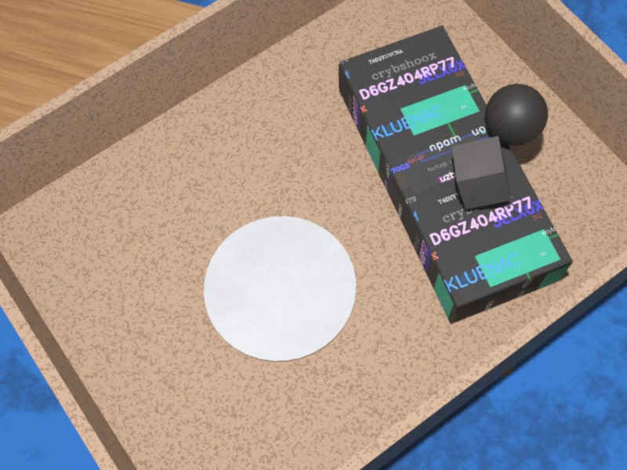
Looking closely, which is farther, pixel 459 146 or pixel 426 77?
pixel 426 77

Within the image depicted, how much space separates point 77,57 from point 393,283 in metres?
0.296

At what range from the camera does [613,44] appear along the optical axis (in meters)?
0.640

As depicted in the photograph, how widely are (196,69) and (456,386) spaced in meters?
0.292

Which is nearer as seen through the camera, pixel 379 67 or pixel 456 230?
pixel 456 230

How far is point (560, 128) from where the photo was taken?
0.611 m

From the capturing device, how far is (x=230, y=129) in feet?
2.033

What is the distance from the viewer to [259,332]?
557mm

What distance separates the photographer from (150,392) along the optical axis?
0.548 metres

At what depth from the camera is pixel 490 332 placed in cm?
55.6

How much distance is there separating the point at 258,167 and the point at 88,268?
13.6 cm

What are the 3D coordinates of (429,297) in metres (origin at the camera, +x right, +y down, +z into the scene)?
(0.076, 0.041, 0.567)

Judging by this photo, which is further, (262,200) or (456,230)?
(262,200)

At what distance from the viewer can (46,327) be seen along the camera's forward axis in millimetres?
559

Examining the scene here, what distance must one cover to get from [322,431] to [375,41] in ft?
0.956

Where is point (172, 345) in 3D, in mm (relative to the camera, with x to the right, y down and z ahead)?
(-92, 72, 560)

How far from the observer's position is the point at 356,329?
1.837ft
